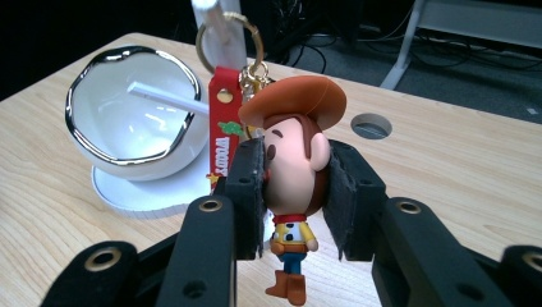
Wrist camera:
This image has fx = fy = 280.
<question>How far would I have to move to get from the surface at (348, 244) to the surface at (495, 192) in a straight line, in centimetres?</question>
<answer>about 27.3cm</answer>
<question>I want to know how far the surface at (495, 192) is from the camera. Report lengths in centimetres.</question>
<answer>about 27.0cm</answer>
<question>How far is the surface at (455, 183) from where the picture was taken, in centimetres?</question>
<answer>about 28.0cm</answer>
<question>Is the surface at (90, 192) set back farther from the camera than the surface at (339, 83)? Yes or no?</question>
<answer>no</answer>
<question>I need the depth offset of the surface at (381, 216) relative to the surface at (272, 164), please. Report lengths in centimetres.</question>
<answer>about -2.1cm</answer>
